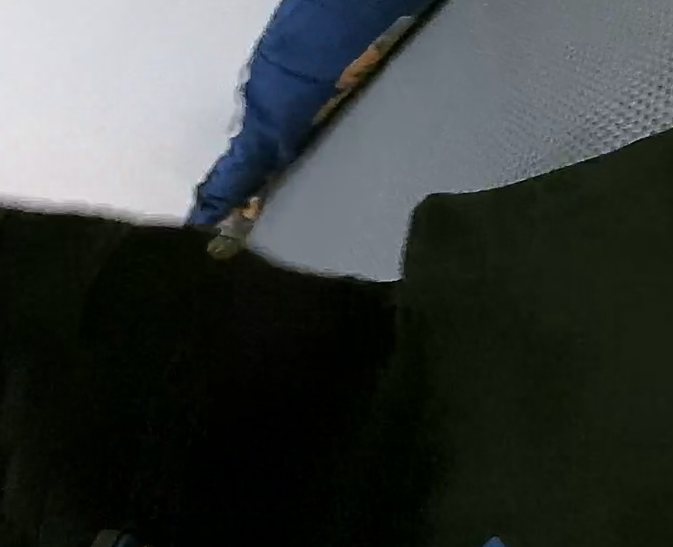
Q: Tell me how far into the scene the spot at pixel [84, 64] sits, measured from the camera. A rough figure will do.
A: 68 cm
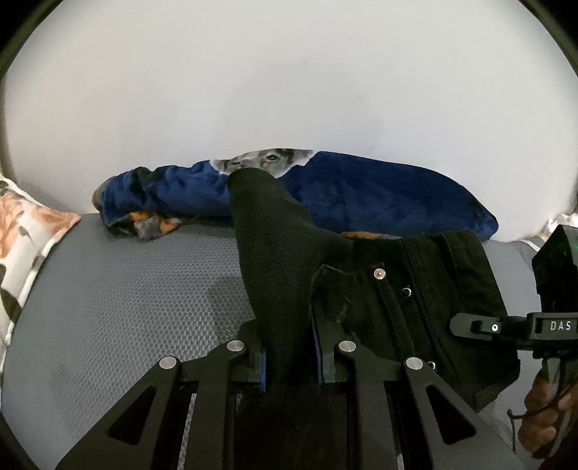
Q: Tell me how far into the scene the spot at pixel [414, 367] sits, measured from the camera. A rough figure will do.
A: 7 cm
